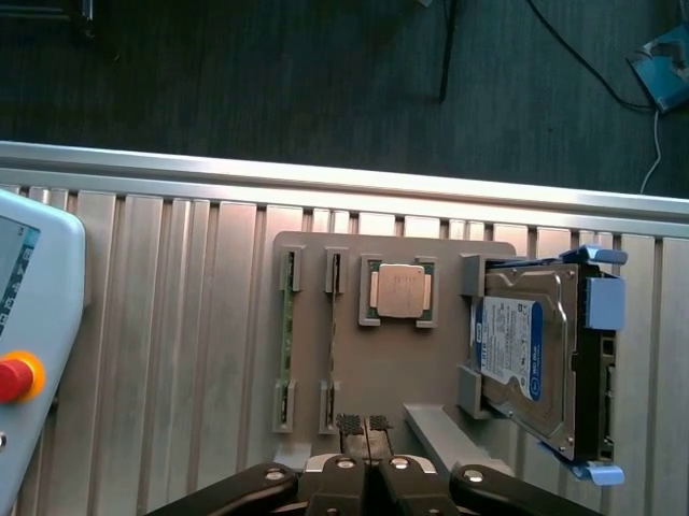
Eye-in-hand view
- please estimate depth for the slatted table at <173, 321>
1. 0.356 m 2. 0.174 m
- 1.
- please estimate depth for the grey parts holder at <373, 370>
1. 0.579 m 2. 0.216 m 3. 0.354 m 4. 0.132 m
- 3.
- please estimate depth for the blue caddy at <602, 301>
1. 0.210 m 2. 0.367 m
- 1.
- please estimate depth for pixel <214, 270>
1. 0.249 m 2. 0.747 m 3. 0.360 m 4. 0.518 m
- 3.
- please estimate depth for pixel <671, 114>
1. 0.401 m 2. 0.223 m 3. 1.306 m 4. 0.724 m
- 3.
- please estimate depth for pixel <634, 48>
1. 1.986 m 2. 1.316 m
- 2.
